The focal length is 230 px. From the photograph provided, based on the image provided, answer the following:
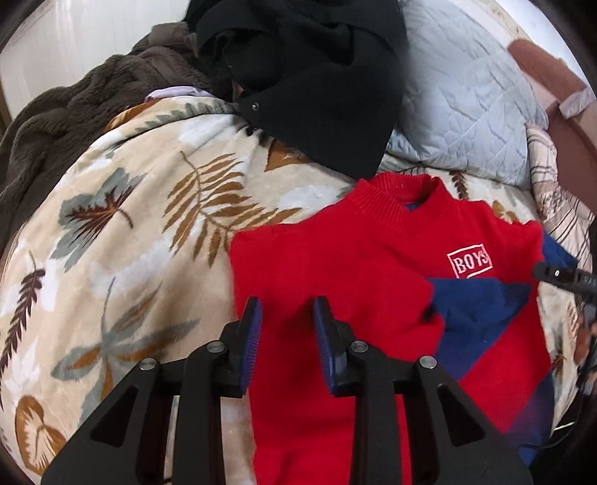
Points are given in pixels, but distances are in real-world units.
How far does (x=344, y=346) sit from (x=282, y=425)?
83 millimetres

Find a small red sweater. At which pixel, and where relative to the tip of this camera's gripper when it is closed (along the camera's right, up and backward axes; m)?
[336,261], offset (0.036, 0.022, -0.036)

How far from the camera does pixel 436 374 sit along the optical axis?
0.059 meters

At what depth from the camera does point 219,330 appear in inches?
6.18

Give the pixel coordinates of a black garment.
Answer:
[317, 93]

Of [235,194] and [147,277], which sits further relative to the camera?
[235,194]

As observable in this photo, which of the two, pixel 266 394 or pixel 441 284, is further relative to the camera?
pixel 441 284

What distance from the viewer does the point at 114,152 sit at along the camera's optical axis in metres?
0.234

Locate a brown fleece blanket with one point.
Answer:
[75,112]

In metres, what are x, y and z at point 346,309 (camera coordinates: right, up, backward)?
(0.040, -0.044, -0.146)

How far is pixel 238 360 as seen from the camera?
7.3 centimetres

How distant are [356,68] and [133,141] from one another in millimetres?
301

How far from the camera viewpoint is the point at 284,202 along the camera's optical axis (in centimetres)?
24.0

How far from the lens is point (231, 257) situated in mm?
173

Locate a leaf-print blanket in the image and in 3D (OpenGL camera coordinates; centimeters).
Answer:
[131, 243], at (-15.3, 0.1, -18.8)

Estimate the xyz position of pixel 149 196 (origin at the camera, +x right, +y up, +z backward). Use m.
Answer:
(-0.150, 0.052, -0.214)

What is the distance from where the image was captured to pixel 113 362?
0.127 metres

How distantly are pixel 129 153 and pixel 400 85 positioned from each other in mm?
359

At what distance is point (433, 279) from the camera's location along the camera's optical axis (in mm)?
172

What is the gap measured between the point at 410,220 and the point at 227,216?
0.606 feet

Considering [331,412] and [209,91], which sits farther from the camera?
[209,91]
